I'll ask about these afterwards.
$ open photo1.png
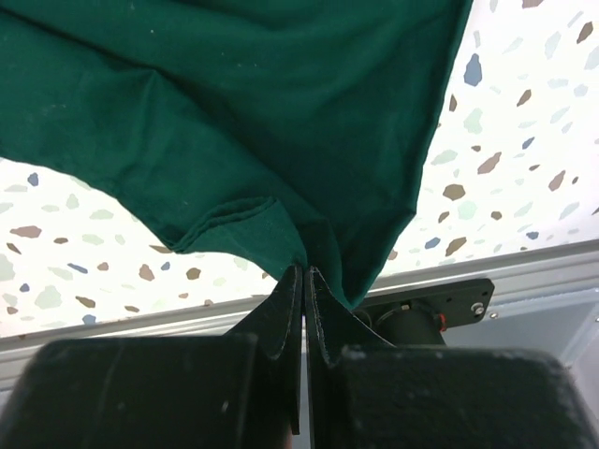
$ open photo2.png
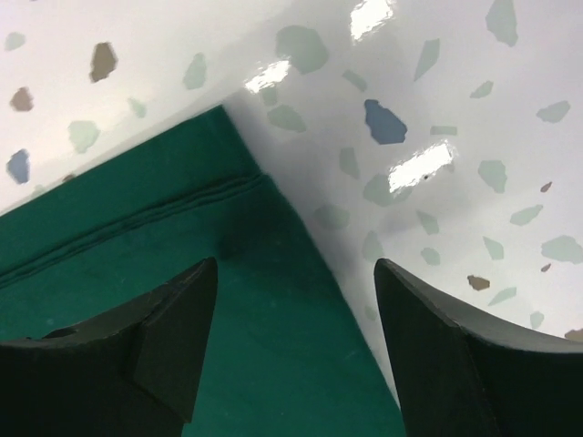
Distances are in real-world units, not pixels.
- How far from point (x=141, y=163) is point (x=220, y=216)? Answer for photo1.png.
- 63 mm.
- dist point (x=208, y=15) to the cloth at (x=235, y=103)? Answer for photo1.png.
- 51 mm.
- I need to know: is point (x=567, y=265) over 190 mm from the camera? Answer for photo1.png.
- Yes.
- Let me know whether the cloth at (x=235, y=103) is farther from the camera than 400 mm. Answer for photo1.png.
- No.
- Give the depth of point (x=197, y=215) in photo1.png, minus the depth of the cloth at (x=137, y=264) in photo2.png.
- 79 mm.
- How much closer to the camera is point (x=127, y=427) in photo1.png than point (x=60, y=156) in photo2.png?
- 120 mm.
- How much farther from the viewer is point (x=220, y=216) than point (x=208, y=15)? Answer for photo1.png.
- 34 mm.
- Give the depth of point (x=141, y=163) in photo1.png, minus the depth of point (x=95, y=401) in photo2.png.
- 172 mm.
